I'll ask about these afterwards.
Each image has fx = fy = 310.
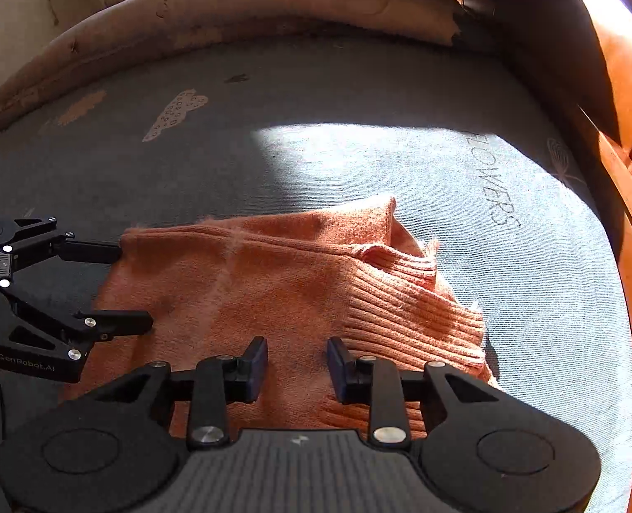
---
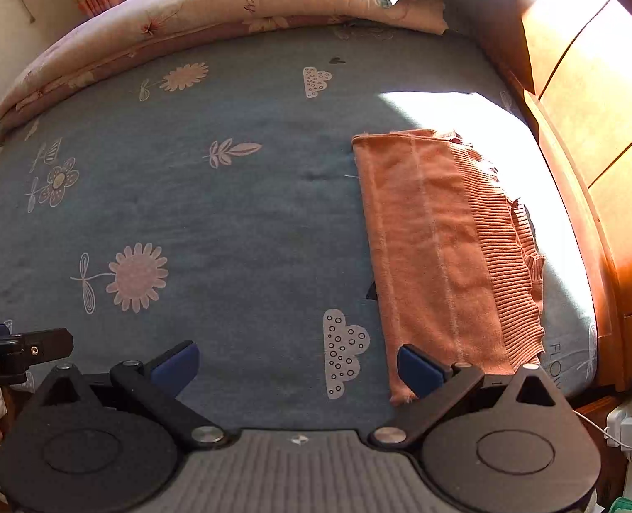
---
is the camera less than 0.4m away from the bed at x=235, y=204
no
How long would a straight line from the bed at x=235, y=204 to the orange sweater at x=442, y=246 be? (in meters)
about 0.364m
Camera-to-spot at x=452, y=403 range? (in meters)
about 0.067m
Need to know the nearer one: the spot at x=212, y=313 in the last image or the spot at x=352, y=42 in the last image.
the spot at x=212, y=313 in the last image
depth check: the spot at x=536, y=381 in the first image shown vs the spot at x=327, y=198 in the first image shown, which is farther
the spot at x=327, y=198 in the first image shown
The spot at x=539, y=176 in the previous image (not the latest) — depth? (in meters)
about 0.262m
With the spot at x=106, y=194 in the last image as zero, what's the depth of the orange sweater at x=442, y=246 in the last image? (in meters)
about -0.122m
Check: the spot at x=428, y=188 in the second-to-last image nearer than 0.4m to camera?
yes
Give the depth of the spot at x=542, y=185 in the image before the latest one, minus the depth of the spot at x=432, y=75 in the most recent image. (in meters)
-0.413m
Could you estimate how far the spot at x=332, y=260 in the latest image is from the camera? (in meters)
about 0.499m
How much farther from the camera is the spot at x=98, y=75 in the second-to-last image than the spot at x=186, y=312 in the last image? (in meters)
0.081m
